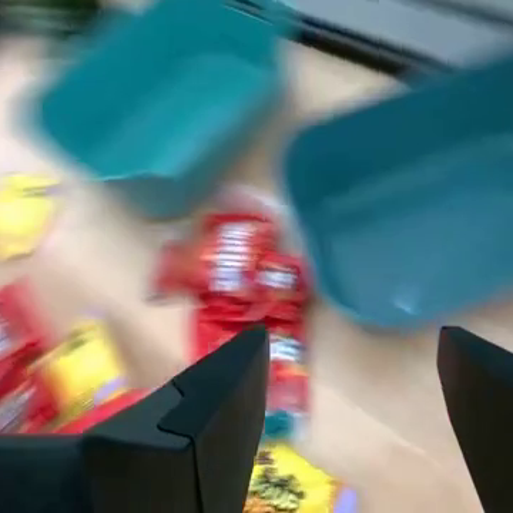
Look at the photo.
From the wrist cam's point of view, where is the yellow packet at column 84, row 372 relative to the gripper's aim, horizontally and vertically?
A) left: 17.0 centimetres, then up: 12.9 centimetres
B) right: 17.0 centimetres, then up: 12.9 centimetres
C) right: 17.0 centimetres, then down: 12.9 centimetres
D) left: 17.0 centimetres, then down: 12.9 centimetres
D
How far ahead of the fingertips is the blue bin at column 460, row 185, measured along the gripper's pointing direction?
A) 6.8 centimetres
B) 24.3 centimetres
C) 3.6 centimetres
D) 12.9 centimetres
B
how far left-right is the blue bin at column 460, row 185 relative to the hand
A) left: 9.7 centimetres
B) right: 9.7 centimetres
B
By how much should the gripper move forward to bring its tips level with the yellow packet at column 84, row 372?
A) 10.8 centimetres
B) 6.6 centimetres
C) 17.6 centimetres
C
